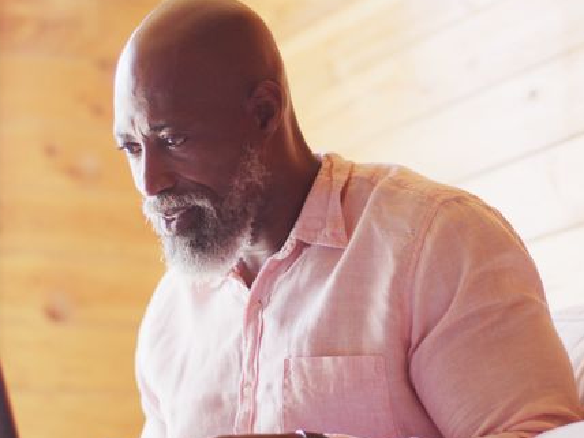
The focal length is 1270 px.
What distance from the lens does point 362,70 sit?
106 inches

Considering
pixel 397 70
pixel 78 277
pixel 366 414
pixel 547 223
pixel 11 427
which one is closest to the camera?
pixel 11 427

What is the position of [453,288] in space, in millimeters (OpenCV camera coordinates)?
(191, 82, 1505)

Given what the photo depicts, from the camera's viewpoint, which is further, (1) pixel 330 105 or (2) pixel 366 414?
(1) pixel 330 105

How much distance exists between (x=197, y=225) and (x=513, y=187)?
0.70 metres

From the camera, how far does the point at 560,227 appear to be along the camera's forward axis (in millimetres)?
2101

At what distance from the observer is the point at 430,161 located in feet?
8.03

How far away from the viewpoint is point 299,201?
175 cm

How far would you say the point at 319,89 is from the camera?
2839 mm

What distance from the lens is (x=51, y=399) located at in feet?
10.0

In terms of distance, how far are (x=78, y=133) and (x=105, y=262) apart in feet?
1.09

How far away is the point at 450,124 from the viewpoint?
7.85 feet

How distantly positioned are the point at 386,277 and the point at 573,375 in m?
0.26

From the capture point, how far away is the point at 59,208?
3141 mm

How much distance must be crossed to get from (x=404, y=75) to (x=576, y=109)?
538 millimetres

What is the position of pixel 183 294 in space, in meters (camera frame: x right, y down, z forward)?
(-0.16, 0.11, 1.90)

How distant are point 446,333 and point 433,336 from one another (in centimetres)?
2

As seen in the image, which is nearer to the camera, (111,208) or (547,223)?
(547,223)

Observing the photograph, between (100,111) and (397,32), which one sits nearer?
(397,32)

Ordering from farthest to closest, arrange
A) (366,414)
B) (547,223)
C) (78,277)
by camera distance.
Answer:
(78,277), (547,223), (366,414)

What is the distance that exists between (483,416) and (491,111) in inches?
37.6

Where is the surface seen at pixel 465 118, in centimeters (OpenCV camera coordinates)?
(32, -19, 235)

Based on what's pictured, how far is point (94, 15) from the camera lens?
10.7 feet
